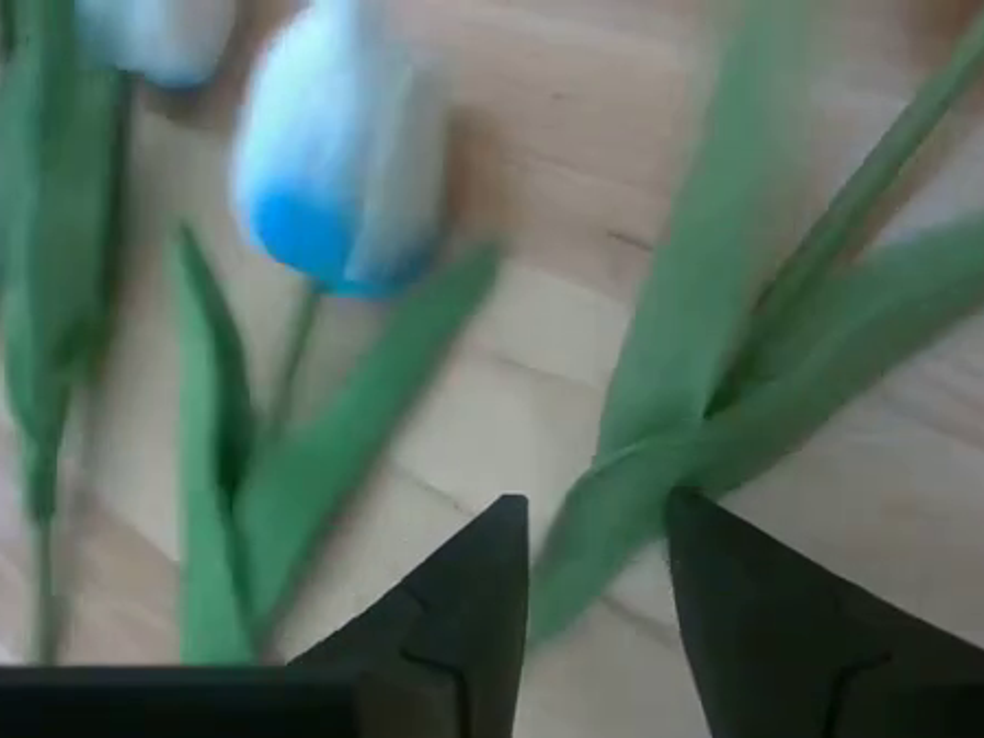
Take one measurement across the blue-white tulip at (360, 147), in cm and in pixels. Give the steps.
Physical size ≈ 3.3 cm
Endpoints: (235, 140), (445, 153)
Apparent size = √((445 − 235)² + (153 − 140)²) = 210 px
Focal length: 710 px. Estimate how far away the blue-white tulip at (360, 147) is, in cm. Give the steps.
Distance from the camera = focal length × physical size ÷ apparent size = 710 × 3.3 ÷ 210 = 11.2 cm
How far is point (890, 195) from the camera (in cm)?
10.1
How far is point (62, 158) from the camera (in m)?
0.155
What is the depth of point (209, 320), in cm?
14.2
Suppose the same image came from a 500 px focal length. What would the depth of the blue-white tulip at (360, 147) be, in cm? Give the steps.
Distance from the camera = focal length × physical size ÷ apparent size = 500 × 3.3 ÷ 210 = 7.9 cm
